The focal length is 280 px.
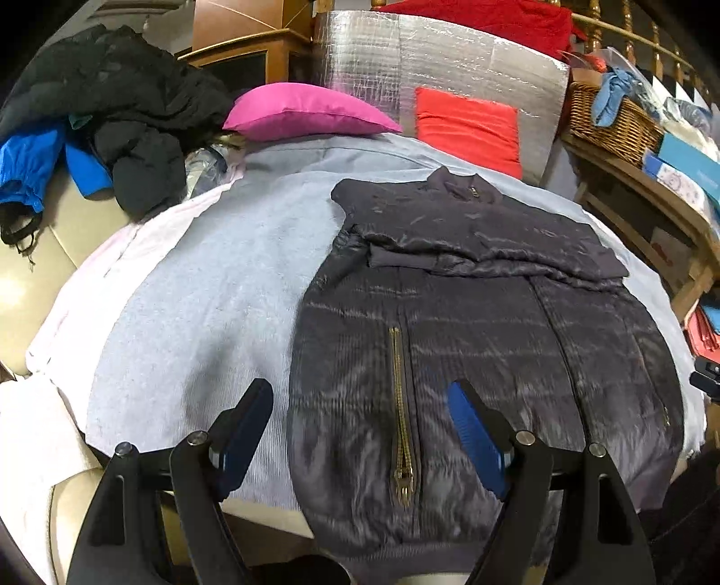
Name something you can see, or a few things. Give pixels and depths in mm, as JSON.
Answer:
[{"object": "pale blue blanket", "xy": [202, 306], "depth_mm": 253}, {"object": "dark puffy jacket", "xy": [473, 324], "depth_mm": 229}, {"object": "pink pillow", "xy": [306, 112], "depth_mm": 474}, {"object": "red pillow", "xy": [468, 126], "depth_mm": 764}, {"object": "gold zipper", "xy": [400, 405], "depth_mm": 177}]

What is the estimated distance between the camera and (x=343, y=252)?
28.5cm

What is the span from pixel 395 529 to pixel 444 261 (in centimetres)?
25.4

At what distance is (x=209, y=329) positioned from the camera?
0.232 m

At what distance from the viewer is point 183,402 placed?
181 millimetres

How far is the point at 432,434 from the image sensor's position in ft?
0.535

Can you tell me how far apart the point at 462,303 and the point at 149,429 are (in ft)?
0.995

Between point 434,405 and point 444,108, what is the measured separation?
102.7cm

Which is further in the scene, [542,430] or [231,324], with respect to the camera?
[231,324]

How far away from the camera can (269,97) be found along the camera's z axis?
0.435 metres

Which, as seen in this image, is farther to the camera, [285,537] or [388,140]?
[388,140]

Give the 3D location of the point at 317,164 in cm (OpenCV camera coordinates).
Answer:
(-9.4, -33.0, 56.9)

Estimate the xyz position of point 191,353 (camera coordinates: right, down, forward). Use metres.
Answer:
(-0.149, 0.040, 0.213)

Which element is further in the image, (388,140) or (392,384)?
(388,140)

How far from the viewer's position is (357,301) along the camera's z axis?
242 mm

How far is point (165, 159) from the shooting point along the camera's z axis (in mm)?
369

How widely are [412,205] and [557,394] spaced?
0.295 meters

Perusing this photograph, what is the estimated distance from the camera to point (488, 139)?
75.7 cm
